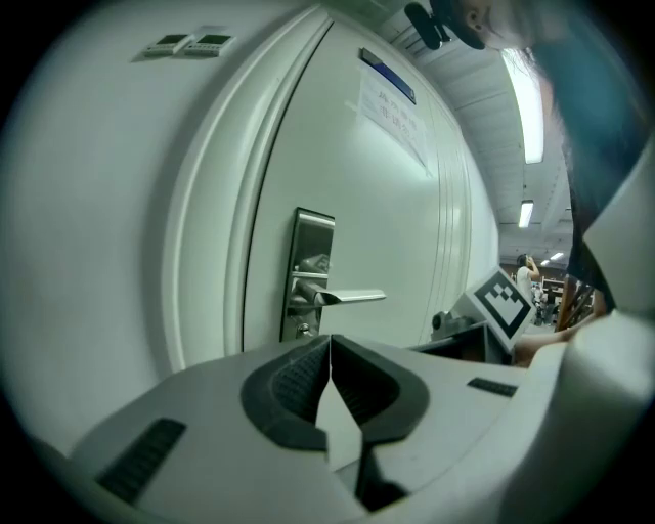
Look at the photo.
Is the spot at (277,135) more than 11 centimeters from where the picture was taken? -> yes
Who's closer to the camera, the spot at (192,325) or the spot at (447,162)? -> the spot at (192,325)
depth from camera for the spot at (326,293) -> about 21.0 centimeters
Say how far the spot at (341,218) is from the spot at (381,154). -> about 20.9 centimeters
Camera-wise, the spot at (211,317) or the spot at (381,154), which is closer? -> the spot at (211,317)
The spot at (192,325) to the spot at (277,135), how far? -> about 31.1 centimeters
